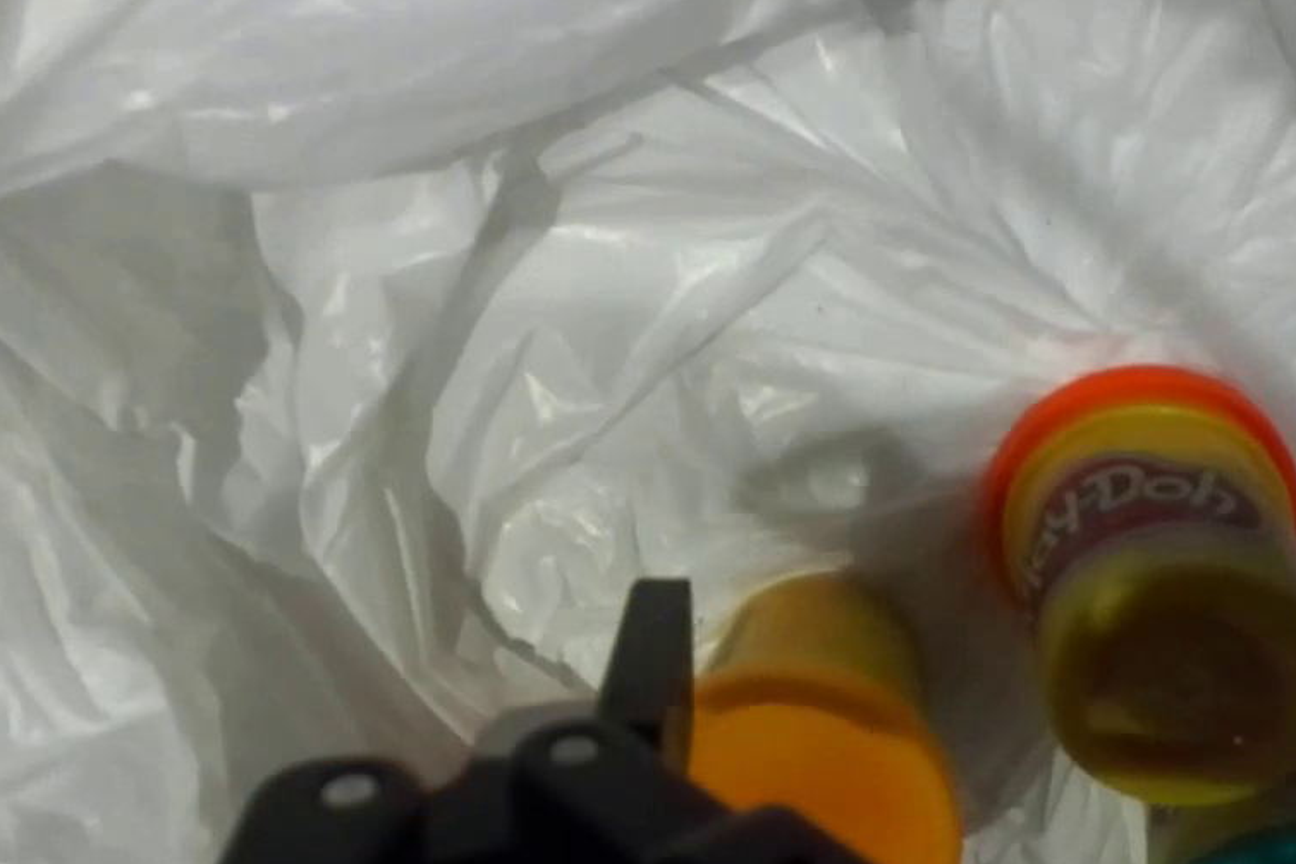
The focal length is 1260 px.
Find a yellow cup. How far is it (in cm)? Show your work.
Position in the image: (1138, 485)
Edges: (1035, 634), (1295, 539)
Apparent span = √((1295 - 1035)² + (634 - 539)²) = 277 px
Actual span ≈ 3.6 cm
Depth = focal length × actual span / apparent span = 1260 × 3.6 / 277 = 16.4 cm
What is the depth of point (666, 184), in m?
0.20
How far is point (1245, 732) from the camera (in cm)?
16.0
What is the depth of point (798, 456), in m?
0.22
